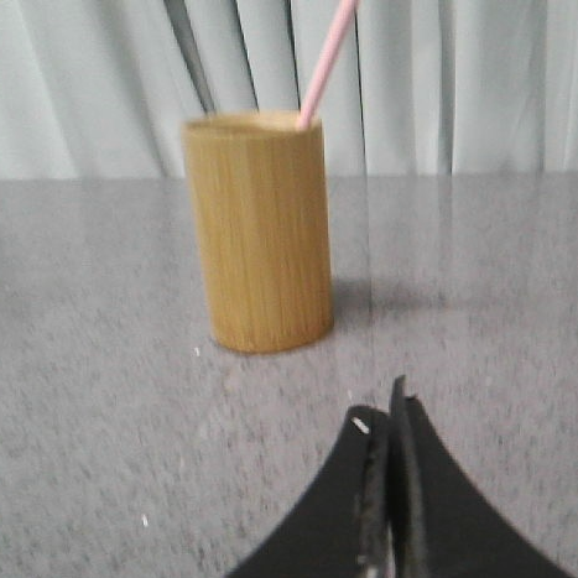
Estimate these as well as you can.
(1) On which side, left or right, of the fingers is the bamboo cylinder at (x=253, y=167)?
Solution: Left.
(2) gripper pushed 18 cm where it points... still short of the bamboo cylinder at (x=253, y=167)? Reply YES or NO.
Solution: YES.
